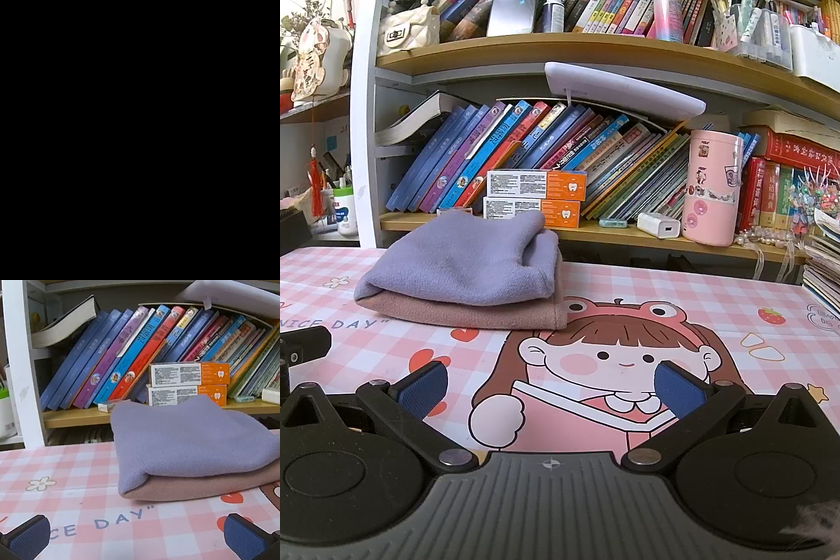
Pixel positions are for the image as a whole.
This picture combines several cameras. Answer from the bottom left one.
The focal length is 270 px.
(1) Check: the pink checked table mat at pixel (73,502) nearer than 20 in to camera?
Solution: yes
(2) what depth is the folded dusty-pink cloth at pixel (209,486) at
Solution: 10.1 in
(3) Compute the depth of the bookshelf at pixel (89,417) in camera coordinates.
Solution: 18.4 in
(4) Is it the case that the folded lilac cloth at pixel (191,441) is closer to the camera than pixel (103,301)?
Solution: yes
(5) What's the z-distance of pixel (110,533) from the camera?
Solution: 8.7 in
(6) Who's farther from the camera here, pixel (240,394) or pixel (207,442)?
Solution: pixel (240,394)
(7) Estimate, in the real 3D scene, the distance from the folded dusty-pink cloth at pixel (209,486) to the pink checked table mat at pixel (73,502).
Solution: 5.7 in
